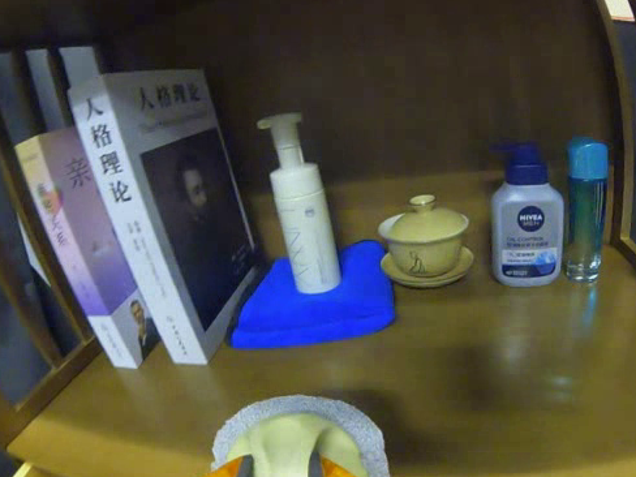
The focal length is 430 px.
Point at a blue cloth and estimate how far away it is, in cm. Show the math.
Position in the image: (288, 318)
Opposite edges: (239, 314), (388, 282)
Apparent size = √((388 - 239)² + (314 - 282)²) = 152 px
True size ≈ 12.9 cm
Distance = focal length · true size / apparent size = 430 · 12.9 / 152 = 36.5 cm
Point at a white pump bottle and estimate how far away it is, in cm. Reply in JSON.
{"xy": [295, 179], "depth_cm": 33.6}
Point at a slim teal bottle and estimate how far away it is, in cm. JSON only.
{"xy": [589, 155], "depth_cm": 25.7}
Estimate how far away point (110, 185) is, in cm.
27.3
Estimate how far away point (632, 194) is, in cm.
29.6
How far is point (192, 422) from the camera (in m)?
0.283
